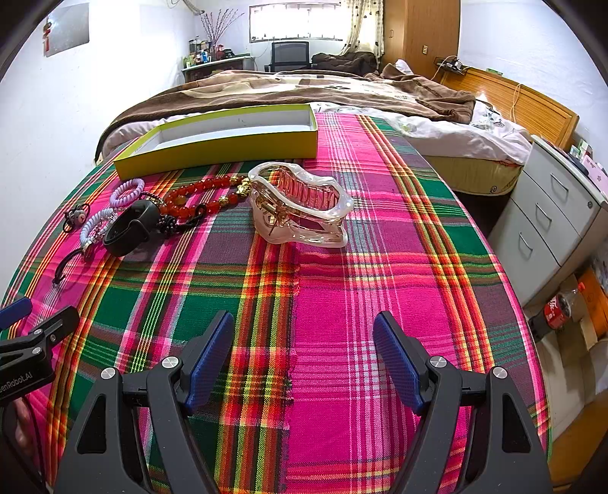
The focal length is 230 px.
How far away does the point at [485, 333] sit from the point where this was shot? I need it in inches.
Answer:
~4.4 in
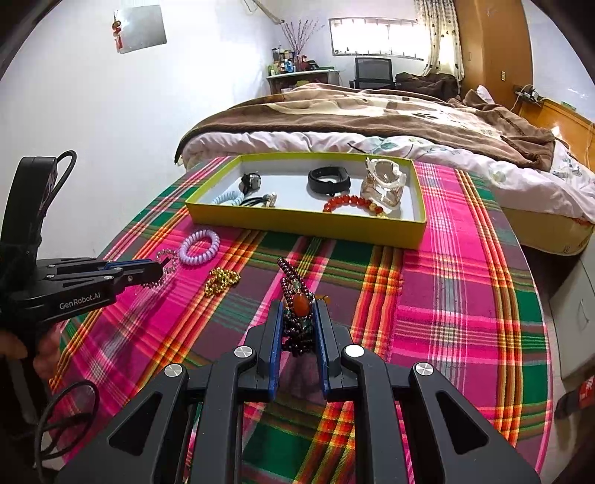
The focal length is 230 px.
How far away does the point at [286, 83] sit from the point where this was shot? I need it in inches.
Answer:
~86.3 in
